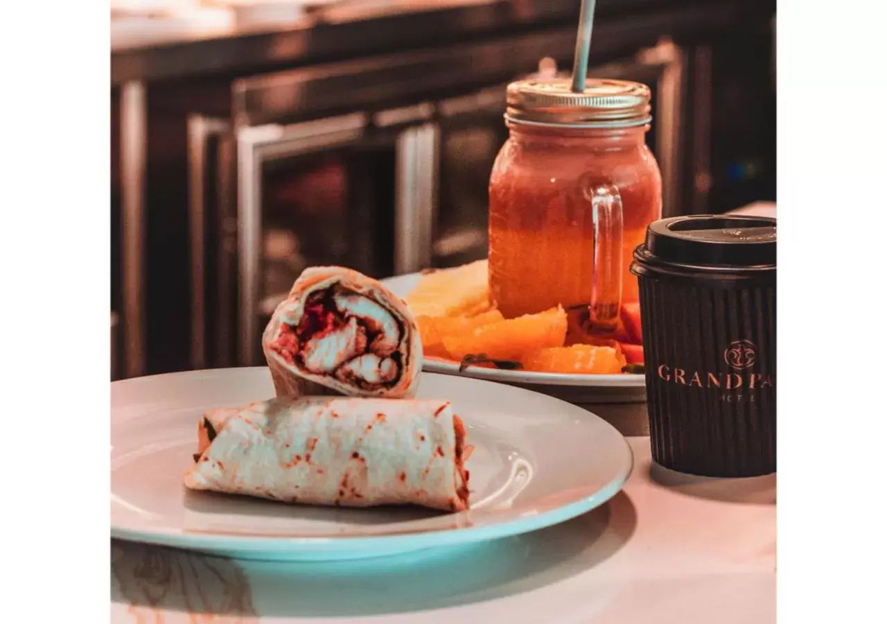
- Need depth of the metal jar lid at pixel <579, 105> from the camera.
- 100.4 cm
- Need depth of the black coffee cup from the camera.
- 83.6 cm
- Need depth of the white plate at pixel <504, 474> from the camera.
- 82.3 cm
